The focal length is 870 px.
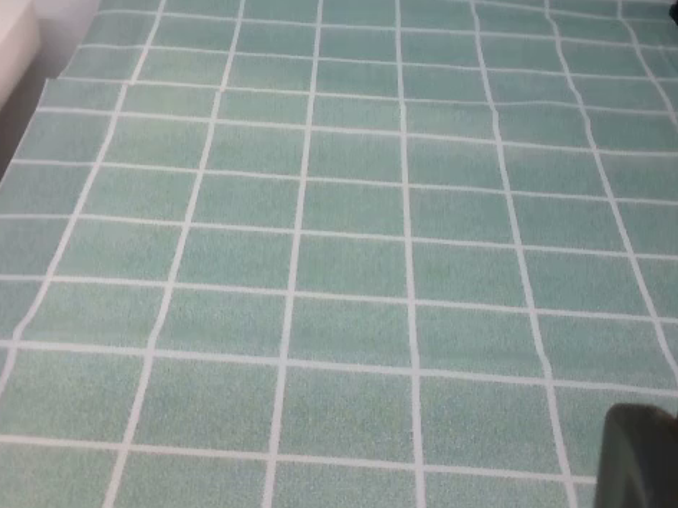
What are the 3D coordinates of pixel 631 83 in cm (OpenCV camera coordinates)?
(16.6, -9.7, 50.0)

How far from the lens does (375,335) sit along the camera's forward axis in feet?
1.118

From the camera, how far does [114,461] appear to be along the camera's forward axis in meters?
0.291

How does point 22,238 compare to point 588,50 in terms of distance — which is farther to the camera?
point 588,50

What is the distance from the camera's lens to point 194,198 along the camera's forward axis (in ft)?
1.313

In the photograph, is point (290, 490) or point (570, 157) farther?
point (570, 157)

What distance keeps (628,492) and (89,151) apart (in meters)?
0.366

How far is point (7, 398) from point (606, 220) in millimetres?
266

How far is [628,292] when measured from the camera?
0.367 meters

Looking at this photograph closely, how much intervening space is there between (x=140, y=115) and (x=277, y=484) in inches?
9.24

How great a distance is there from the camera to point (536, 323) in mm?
350

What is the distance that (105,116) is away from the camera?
0.448 m

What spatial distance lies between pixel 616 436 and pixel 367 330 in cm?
23.4

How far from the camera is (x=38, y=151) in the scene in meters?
0.422

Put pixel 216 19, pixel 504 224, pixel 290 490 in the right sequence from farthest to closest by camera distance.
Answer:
pixel 216 19 > pixel 504 224 > pixel 290 490

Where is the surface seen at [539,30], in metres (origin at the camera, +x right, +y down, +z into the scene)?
(0.124, -0.139, 0.543)

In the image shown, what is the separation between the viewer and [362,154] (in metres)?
0.434

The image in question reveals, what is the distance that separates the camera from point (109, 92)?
0.466m

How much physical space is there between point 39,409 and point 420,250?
168 millimetres

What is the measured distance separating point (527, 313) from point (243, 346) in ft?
0.379

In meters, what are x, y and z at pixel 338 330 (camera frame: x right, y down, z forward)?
(0.000, 0.030, 0.342)

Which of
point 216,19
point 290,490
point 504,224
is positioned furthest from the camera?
point 216,19

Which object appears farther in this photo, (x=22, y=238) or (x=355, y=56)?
(x=355, y=56)
